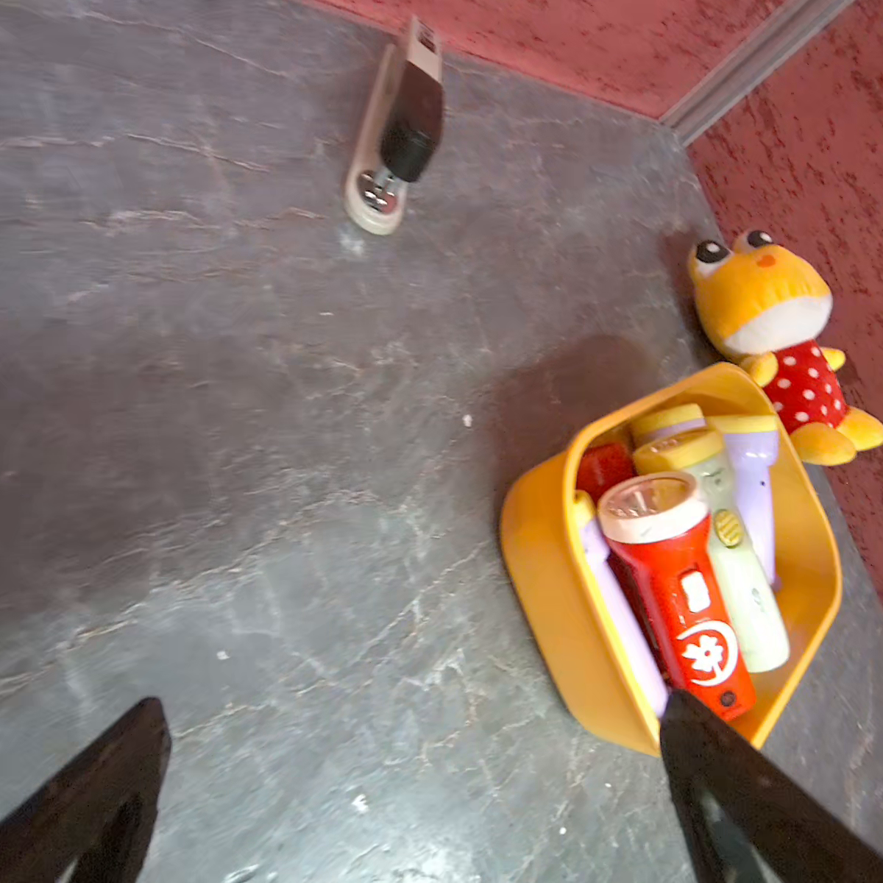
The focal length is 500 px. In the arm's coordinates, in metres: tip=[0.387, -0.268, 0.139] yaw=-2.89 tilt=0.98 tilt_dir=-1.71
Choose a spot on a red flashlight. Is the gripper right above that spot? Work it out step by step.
Red flashlight: at (676, 597)
Where the gripper would land: (255, 692)
Error right in the image ~ 0.176 m
Error up in the image ~ 0.036 m
Image right, in the arm's axes = (cos(yaw), sin(yaw)) = (cos(-2.89), sin(-2.89)) = (-0.969, -0.249)
Image up, in the arm's axes = (-sin(yaw), cos(yaw)) = (0.249, -0.969)
Move = error right * image right + error up * image up = 0.176 * (-0.969, -0.249) + 0.036 * (0.249, -0.969) = (-0.162, -0.079) m
Target = tip + move = (0.387, -0.268) + (-0.162, -0.079) = (0.225, -0.347) m
Distance to move = sqrt((-0.162)**2 + (-0.079)**2) = 0.180 m
Lined up (within 0.02 m)? 0.180 >= 0.02, so no
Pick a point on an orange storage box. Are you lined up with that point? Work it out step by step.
Orange storage box: at (555, 597)
Where the gripper would land: (255, 692)
Error right in the image ~ 0.126 m
Error up in the image ~ 0.037 m
Image right, in the arm's axes = (cos(yaw), sin(yaw)) = (cos(-2.89), sin(-2.89)) = (-0.969, -0.249)
Image up, in the arm's axes = (-sin(yaw), cos(yaw)) = (0.249, -0.969)
Move = error right * image right + error up * image up = 0.126 * (-0.969, -0.249) + 0.037 * (0.249, -0.969) = (-0.113, -0.067) m
Target = tip + move = (0.387, -0.268) + (-0.113, -0.067) = (0.274, -0.335) m
Distance to move = sqrt((-0.113)**2 + (-0.067)**2) = 0.131 m
Lined up (within 0.02 m)? 0.131 >= 0.02, so no
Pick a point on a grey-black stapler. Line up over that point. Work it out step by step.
Grey-black stapler: at (395, 146)
Where the gripper would land: (255, 692)
Error right in the image ~ 0.028 m
Error up in the image ~ 0.241 m
Image right, in the arm's axes = (cos(yaw), sin(yaw)) = (cos(-2.89), sin(-2.89)) = (-0.969, -0.249)
Image up, in the arm's axes = (-sin(yaw), cos(yaw)) = (0.249, -0.969)
Move = error right * image right + error up * image up = 0.028 * (-0.969, -0.249) + 0.241 * (0.249, -0.969) = (0.033, -0.241) m
Target = tip + move = (0.387, -0.268) + (0.033, -0.241) = (0.420, -0.509) m
Distance to move = sqrt(0.033**2 + (-0.241)**2) = 0.243 m
Already lined up (within 0.02 m)? 0.243 >= 0.02, so no
